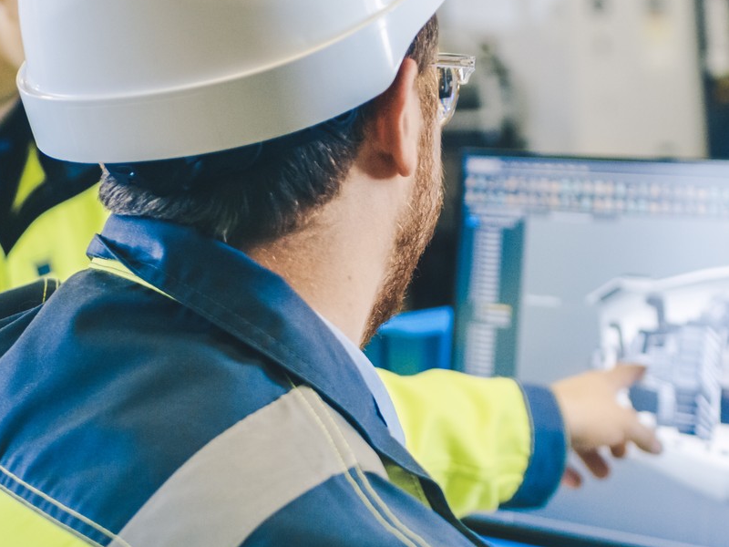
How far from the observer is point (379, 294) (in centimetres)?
86

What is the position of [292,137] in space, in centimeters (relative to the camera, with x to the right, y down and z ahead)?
(-4, -8, 78)

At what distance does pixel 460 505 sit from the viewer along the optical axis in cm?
117

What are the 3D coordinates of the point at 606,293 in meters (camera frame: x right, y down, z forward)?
(0.23, 0.02, 1.28)

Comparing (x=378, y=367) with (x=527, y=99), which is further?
(x=527, y=99)

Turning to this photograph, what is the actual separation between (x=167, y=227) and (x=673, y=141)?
4.91m

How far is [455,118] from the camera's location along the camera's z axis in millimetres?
5152

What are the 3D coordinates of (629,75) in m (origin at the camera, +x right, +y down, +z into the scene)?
(1.04, -0.78, 5.35)

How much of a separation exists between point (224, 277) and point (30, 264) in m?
0.81

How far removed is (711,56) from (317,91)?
4088 mm

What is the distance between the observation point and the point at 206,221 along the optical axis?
783 mm

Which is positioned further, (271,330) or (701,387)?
(701,387)

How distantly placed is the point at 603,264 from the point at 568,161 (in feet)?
0.35

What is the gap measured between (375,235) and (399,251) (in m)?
0.04

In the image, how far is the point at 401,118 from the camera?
83 cm

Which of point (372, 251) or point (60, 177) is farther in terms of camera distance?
point (60, 177)

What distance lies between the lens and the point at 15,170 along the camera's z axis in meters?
1.48

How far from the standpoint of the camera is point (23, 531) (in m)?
0.67

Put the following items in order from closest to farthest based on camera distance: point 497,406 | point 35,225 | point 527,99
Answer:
point 497,406, point 35,225, point 527,99

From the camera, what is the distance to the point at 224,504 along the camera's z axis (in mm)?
617

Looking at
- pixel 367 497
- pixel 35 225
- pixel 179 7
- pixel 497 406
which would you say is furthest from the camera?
pixel 35 225

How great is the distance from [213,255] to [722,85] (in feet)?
13.2

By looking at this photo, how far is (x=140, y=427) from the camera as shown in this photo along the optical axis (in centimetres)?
65
